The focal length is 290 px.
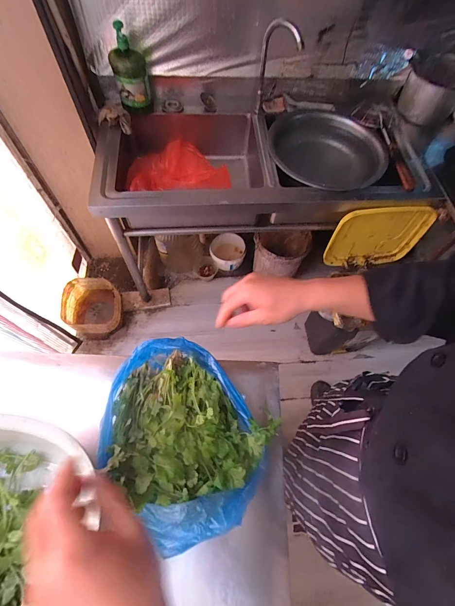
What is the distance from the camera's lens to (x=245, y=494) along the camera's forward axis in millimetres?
419

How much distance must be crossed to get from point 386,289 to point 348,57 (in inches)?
51.22

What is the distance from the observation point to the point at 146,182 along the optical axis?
1.031m

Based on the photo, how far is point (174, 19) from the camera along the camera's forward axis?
3.081 feet

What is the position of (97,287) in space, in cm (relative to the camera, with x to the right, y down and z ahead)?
(-67.7, -8.2, 150.7)

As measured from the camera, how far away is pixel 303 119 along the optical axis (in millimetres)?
1212

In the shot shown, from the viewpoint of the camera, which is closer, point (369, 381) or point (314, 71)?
point (369, 381)

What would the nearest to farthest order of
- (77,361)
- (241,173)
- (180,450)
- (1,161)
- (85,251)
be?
(180,450)
(77,361)
(1,161)
(241,173)
(85,251)

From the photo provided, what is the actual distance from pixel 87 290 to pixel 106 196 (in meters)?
0.727

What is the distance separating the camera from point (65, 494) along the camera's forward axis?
9.48 inches

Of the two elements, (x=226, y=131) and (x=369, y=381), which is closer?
(x=369, y=381)

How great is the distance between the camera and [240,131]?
4.065ft

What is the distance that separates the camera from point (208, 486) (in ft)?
1.364

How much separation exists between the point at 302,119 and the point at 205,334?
1.076 metres

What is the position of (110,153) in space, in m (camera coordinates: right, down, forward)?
(-0.433, -0.554, 1.072)

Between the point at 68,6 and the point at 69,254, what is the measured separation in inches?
37.25

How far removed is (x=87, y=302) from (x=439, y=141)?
6.047 ft

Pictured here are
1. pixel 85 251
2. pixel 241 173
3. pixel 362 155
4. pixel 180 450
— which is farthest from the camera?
pixel 85 251

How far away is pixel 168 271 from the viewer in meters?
1.659

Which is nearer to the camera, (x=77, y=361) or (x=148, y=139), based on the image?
(x=77, y=361)

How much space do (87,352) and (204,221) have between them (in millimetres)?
916

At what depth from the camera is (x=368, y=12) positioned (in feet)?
3.470

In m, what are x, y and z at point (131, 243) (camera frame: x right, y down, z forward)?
(-0.530, -0.333, 1.607)
